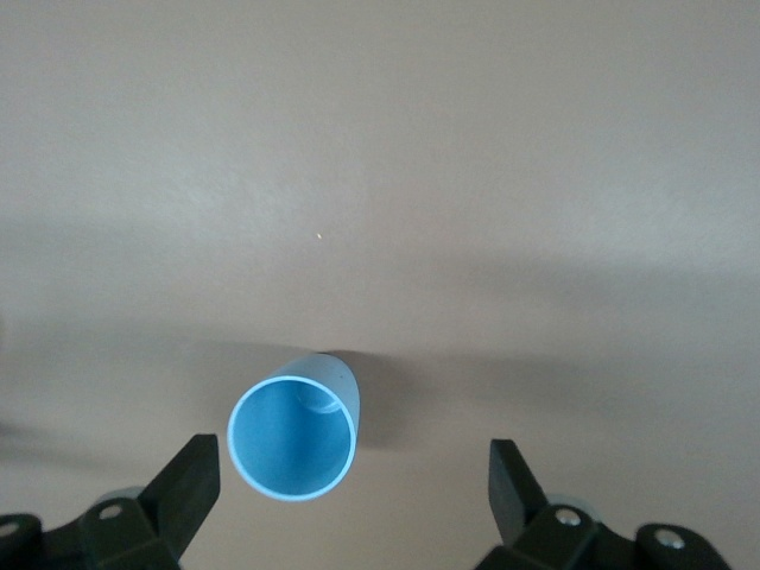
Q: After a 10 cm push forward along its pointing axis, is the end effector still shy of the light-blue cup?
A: Yes
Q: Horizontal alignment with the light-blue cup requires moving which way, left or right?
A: Left
